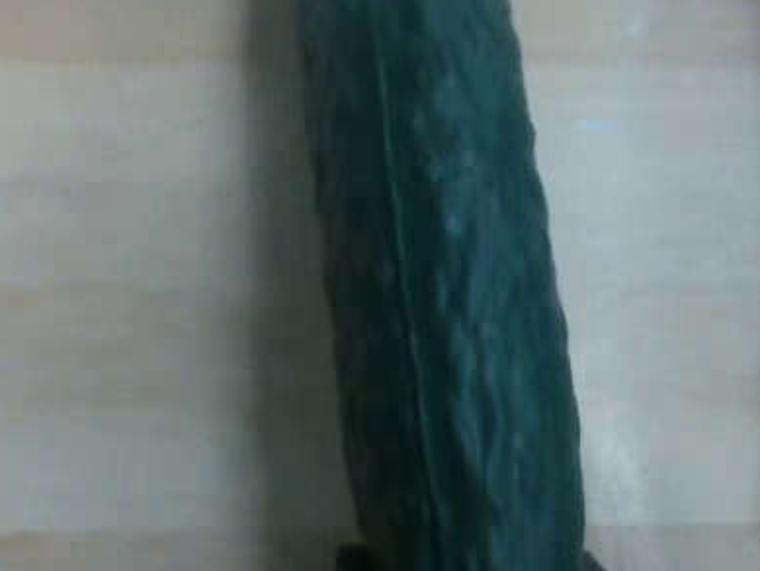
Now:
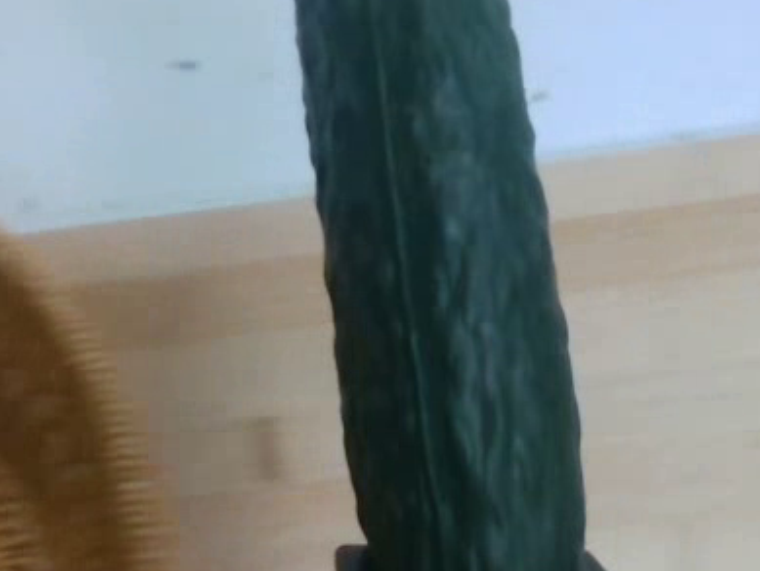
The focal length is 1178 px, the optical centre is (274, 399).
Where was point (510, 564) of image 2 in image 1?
moved
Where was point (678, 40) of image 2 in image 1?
out of view
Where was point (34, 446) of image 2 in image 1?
out of view
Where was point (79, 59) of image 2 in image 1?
out of view
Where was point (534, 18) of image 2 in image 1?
out of view
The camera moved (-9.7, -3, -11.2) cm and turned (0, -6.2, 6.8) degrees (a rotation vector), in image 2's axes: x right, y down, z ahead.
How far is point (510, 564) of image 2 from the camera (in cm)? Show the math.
Match in image 1: it moved, so can't triangulate
Depth by eye ~ 14.3 cm
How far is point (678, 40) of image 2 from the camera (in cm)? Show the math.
Match in image 1: out of view, so can't triangulate
Depth by eye ~ 38.4 cm
